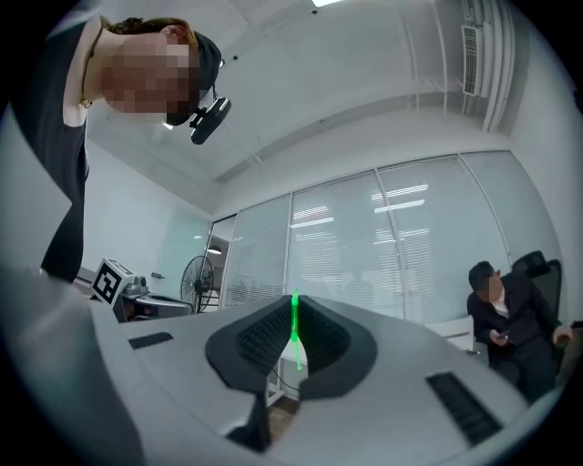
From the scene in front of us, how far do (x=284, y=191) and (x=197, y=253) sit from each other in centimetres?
202.1

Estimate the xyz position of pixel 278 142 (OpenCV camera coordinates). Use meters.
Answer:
(-0.280, -1.611, 2.226)

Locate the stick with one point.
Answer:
(293,332)

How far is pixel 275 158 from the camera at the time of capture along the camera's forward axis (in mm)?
2346

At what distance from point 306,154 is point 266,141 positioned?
769mm

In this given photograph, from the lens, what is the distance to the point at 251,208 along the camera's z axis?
2.097 meters

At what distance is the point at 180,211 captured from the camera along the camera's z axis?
7.134 ft

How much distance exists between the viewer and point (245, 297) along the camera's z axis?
5.032 ft

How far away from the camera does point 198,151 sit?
2268 mm

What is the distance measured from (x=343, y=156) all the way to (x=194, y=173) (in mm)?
3020

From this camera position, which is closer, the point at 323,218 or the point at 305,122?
the point at 323,218

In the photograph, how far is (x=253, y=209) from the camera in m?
2.070

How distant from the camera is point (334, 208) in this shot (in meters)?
1.414

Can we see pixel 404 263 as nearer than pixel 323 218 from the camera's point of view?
Yes

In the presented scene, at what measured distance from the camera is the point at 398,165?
118.5 centimetres

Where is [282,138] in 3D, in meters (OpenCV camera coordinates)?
(-0.194, -1.638, 2.159)

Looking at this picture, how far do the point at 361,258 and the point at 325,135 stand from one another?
1.980 metres
